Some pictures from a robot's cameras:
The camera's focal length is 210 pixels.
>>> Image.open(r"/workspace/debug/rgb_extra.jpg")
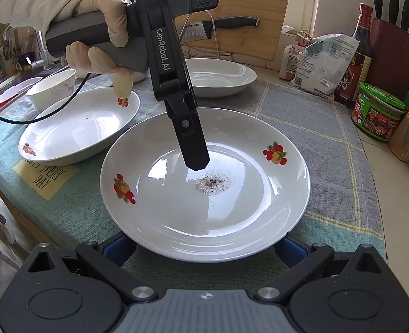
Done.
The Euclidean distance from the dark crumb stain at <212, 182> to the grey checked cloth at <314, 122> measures 217 millimeters.
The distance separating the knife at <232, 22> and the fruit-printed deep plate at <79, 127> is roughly 352 millimeters.
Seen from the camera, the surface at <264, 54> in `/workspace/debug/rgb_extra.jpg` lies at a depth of 380 millimeters.
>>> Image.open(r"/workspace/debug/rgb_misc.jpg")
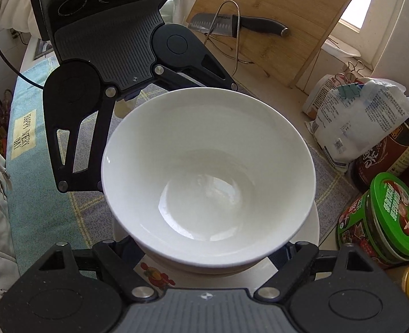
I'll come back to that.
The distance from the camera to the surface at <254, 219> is 119 millimeters.
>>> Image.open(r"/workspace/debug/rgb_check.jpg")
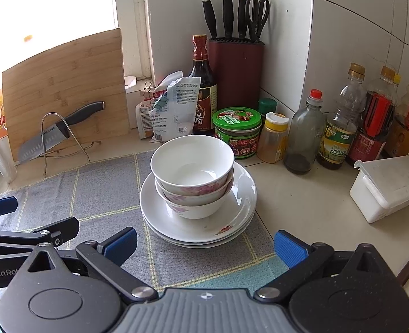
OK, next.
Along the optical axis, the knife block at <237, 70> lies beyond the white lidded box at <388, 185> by 179 millimeters.
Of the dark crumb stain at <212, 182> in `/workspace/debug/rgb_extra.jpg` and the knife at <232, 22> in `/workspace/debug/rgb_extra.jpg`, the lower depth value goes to the dark crumb stain.
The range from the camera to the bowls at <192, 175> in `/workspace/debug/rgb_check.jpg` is 307 millimeters.
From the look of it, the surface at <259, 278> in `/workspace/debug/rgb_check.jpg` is 242 millimeters from the camera.
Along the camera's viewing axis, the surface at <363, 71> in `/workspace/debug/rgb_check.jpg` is 281 millimeters out.
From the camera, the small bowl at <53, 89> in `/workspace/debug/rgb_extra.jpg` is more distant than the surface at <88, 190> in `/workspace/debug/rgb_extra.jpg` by 90 millimeters.
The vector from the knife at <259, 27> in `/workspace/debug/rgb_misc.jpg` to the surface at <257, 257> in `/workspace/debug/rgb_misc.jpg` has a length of 345 millimeters.
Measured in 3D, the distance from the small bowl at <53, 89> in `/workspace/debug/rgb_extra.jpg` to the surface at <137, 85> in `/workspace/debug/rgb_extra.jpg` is 159 millimeters.
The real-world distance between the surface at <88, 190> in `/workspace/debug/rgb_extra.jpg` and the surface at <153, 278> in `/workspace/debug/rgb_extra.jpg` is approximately 108 millimeters.
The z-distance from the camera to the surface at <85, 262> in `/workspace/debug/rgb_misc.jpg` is 78 millimeters.
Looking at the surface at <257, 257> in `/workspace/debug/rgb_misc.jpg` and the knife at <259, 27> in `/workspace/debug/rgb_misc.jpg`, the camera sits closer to the surface at <257, 257> in `/workspace/debug/rgb_misc.jpg`.
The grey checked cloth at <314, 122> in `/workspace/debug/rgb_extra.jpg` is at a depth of 293 millimeters.
